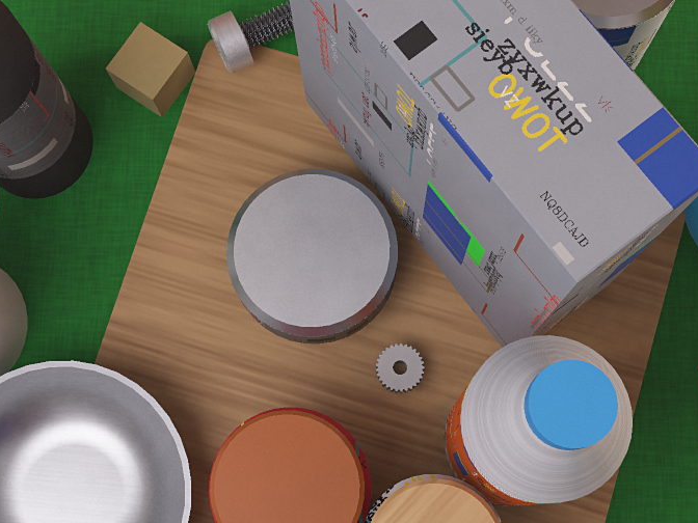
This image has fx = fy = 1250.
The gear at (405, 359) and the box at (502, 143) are 0.21 meters apart.
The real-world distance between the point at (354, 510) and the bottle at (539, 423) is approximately 0.13 meters.
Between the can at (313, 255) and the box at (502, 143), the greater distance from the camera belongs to the can.
